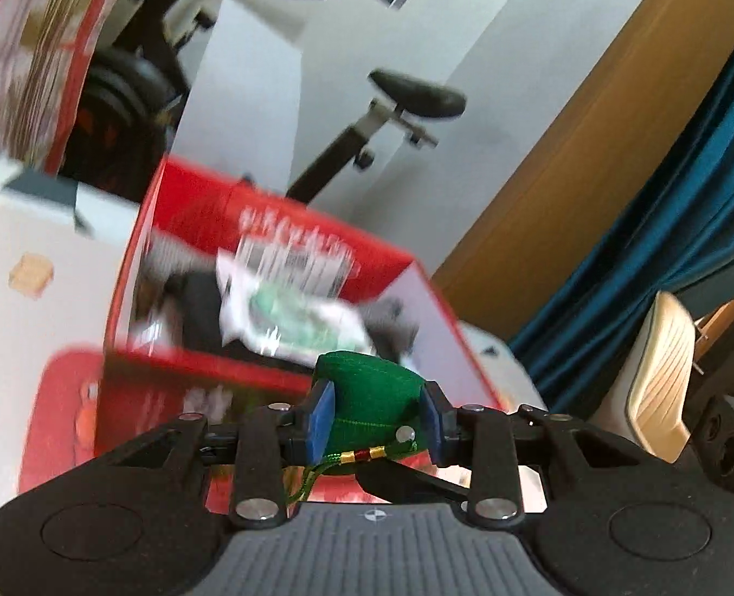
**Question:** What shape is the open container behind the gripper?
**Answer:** It is a rectangular box with straight sides.

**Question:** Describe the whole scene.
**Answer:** A black gripper holds a small green pouch with a beaded cord in front of an open red box on a pale table. The box has a white packet and some grey and black items in it. Behind it are exercise equipment with a seat, a brown panel, a blue curtain and a cream-coloured chair.

**Question:** i need the depth for the wooden panel @ (x=591, y=146)
(Unit: mm) Leave out the unit.
**Answer:** 726

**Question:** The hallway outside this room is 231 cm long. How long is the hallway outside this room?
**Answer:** 231 cm

**Question:** Quick one: depth of the white packet @ (x=287, y=308)? (Unit: mm) Leave out the unit.
**Answer:** 342

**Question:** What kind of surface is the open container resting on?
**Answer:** It is resting on a pale, whitish tabletop.

